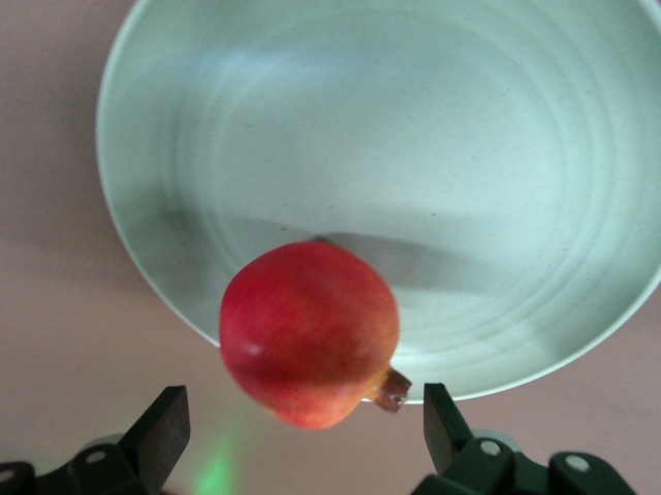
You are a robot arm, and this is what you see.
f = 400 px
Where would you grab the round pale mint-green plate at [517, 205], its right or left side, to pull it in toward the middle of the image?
Left
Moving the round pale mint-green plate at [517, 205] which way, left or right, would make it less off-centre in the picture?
Left
